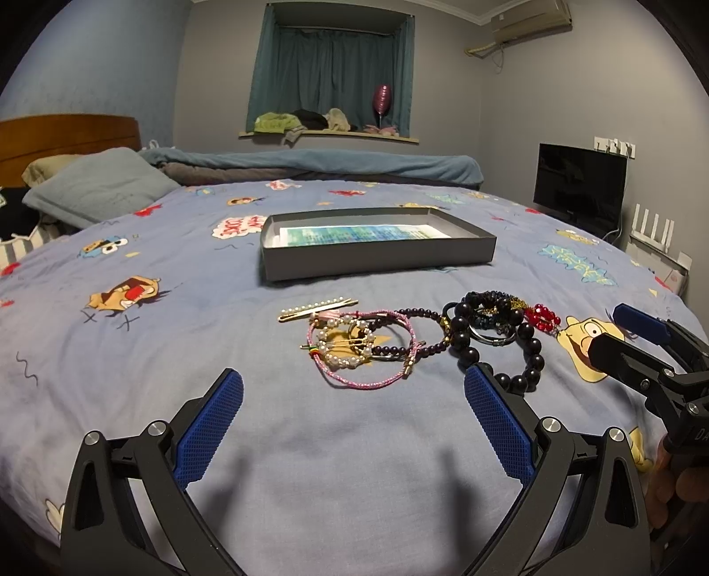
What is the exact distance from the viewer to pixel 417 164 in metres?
1.24

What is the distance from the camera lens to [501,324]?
20.6cm

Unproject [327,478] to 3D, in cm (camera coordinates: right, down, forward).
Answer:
(-1.3, 8.9, 10.9)

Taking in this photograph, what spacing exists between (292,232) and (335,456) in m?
0.36

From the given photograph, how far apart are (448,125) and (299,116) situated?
4.656 ft

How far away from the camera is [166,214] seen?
550 millimetres

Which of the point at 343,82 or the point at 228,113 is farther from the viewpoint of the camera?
the point at 343,82

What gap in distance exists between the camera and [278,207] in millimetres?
633

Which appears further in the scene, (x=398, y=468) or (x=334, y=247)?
(x=334, y=247)

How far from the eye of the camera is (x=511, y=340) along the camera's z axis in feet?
0.63

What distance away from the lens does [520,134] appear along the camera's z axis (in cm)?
168.5

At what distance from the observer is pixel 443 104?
206.6 centimetres

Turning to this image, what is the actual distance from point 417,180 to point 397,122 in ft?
4.84

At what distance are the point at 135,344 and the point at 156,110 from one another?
7.635 feet

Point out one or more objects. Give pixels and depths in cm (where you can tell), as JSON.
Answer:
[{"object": "large dark bead bracelet", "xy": [501, 346]}, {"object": "folded blue blanket", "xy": [319, 164], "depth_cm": 118.0}, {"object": "TV", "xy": [578, 184], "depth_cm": 110.8}, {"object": "pearl ring clip", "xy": [344, 346]}, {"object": "pearl hair pin", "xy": [317, 307], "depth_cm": 22.6}, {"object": "grey open box", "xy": [377, 257], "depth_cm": 28.9}]

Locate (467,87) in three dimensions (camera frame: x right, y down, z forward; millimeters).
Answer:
(1121, -2050, 1971)

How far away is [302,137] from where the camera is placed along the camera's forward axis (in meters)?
2.08

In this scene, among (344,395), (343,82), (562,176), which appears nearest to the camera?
(344,395)
